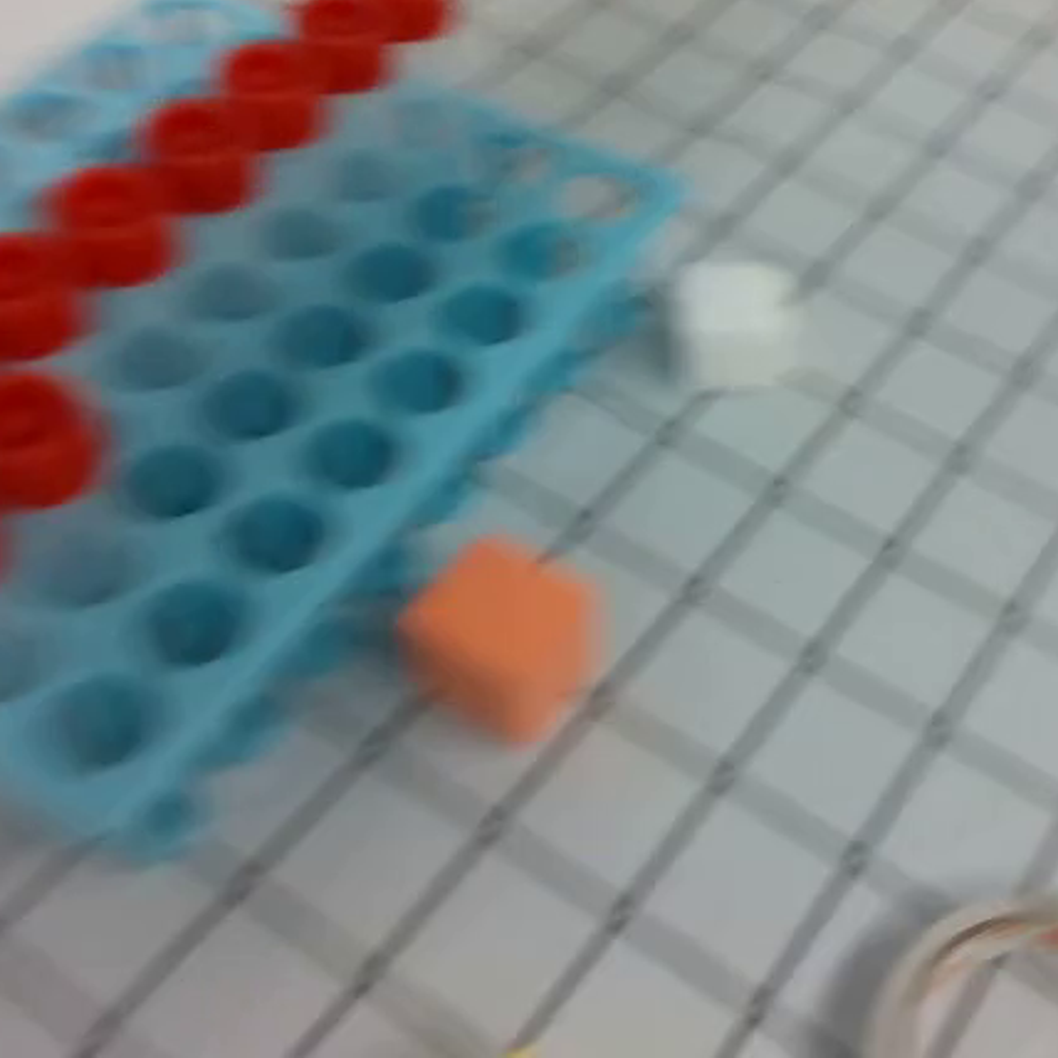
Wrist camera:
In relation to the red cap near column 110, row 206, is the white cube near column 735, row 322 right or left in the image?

right

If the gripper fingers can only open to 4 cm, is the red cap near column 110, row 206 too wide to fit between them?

no

